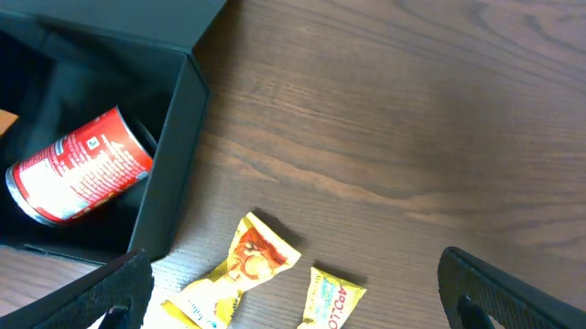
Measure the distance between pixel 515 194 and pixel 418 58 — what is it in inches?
7.42

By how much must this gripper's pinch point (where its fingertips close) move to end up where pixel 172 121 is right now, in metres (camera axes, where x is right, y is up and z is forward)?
(-0.098, 0.070, 0.152)

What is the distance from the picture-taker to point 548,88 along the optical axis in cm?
35.3

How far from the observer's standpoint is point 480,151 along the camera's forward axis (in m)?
0.33

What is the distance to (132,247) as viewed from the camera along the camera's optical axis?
8.73 inches

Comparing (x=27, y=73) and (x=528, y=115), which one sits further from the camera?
(x=528, y=115)

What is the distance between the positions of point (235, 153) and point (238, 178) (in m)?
0.03

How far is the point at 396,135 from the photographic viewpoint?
0.33 metres

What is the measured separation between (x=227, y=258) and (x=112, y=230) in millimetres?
119

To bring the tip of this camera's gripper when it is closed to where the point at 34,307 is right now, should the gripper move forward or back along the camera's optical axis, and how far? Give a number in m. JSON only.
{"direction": "back", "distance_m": 0.035}

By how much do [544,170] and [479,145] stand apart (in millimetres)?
78

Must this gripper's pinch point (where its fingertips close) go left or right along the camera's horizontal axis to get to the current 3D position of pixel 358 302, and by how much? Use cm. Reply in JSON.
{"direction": "right", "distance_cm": 6.8}

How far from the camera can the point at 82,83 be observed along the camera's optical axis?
32.2 cm

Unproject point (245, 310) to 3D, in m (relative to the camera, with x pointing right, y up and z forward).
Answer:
(-0.043, -0.144, 0.289)

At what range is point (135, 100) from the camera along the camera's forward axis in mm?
321

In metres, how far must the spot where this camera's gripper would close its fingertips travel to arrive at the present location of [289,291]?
0.22

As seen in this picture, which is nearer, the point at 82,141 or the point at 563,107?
the point at 82,141

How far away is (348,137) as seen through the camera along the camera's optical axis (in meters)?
0.33

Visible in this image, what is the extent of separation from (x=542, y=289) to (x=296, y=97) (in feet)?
1.08

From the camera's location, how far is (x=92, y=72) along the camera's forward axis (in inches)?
12.78

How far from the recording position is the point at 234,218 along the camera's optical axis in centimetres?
30.6

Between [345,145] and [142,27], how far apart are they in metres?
0.23

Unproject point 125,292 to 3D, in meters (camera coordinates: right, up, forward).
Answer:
(-0.046, -0.036, 0.082)

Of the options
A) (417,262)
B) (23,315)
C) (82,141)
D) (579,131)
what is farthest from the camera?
(579,131)

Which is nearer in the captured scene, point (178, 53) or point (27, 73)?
point (178, 53)

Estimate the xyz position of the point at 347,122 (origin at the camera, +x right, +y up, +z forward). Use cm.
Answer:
(6.4, 4.5, 33.1)

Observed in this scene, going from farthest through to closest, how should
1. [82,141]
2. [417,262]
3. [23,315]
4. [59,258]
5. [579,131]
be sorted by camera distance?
1. [579,131]
2. [417,262]
3. [82,141]
4. [59,258]
5. [23,315]
